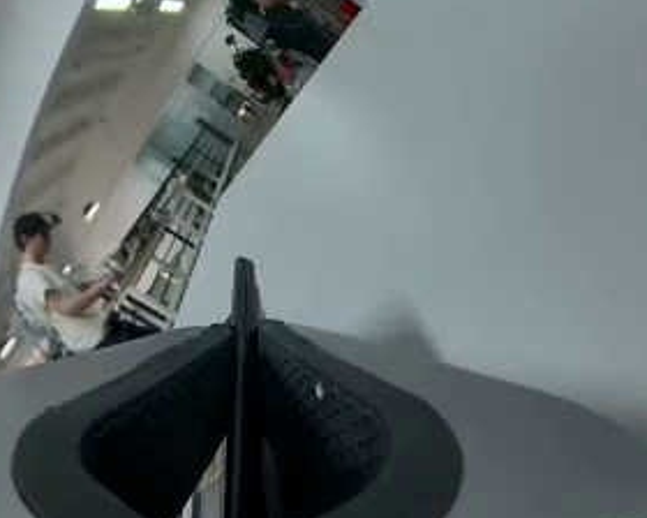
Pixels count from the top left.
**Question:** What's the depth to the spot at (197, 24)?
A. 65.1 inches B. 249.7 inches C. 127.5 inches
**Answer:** C.

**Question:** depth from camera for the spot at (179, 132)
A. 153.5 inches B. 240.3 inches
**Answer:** A.

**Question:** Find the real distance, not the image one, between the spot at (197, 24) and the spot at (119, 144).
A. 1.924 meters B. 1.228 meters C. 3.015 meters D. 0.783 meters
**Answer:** A.

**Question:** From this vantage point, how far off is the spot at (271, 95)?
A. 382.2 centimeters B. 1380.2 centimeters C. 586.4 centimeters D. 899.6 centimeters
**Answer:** A.

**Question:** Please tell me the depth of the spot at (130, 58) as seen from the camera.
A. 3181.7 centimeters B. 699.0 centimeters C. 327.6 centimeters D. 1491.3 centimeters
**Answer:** C.

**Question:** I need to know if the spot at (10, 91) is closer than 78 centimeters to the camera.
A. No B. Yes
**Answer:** A.

